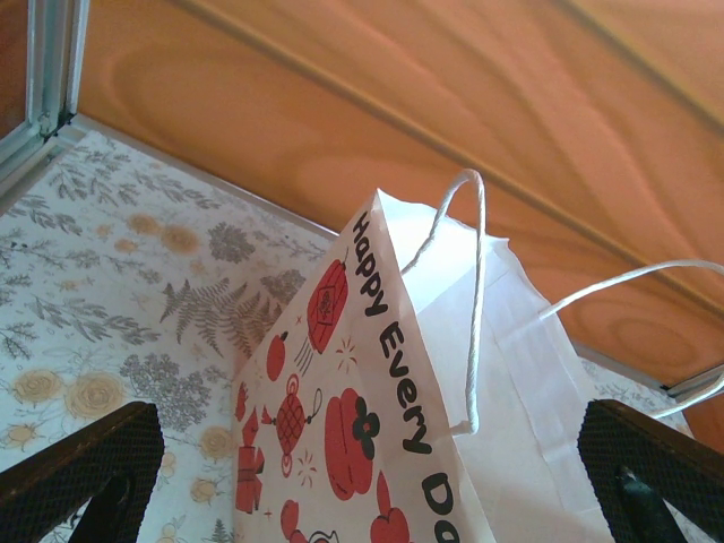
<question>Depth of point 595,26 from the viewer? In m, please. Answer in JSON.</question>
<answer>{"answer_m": 0.471}</answer>
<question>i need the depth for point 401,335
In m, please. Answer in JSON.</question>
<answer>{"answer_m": 0.208}</answer>
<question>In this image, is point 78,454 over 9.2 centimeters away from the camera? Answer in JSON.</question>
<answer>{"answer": false}</answer>
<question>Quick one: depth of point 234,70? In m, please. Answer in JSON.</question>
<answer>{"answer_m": 0.518}</answer>
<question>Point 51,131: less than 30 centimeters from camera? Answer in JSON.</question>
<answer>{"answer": false}</answer>
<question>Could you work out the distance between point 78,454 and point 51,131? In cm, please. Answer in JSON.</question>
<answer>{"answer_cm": 59.7}</answer>
